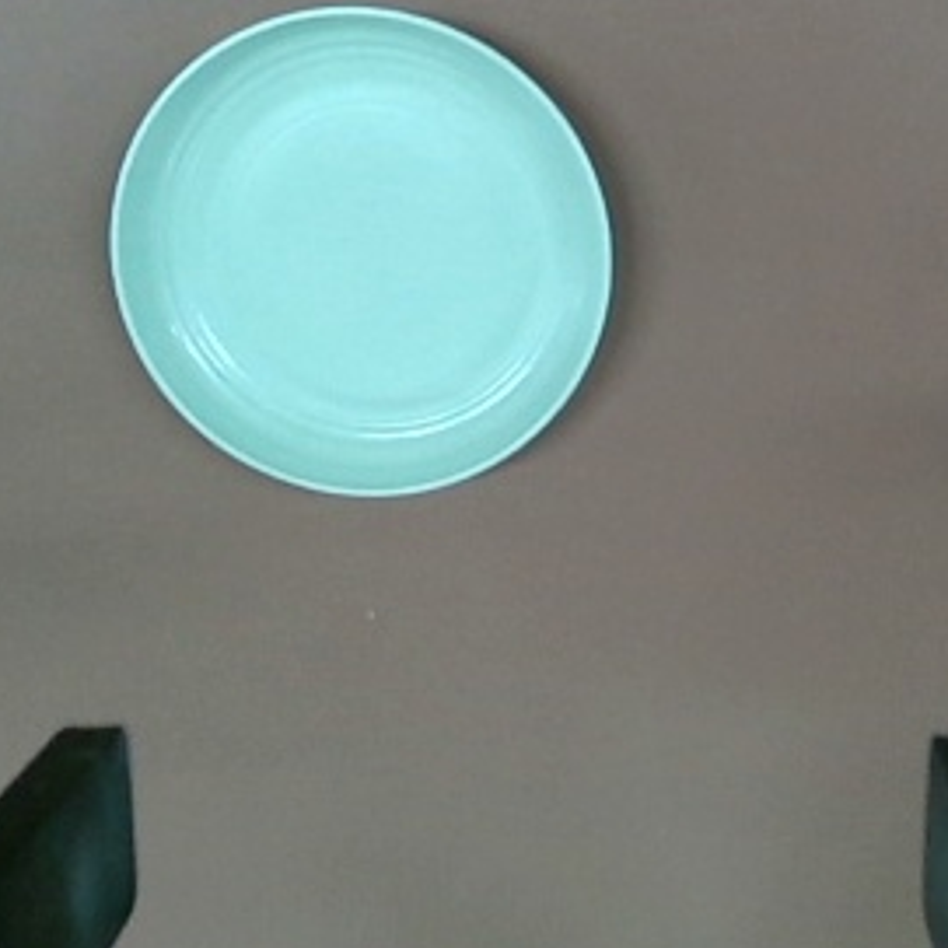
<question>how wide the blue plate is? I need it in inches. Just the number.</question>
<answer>7.8</answer>
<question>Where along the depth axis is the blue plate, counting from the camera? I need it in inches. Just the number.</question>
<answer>21.9</answer>
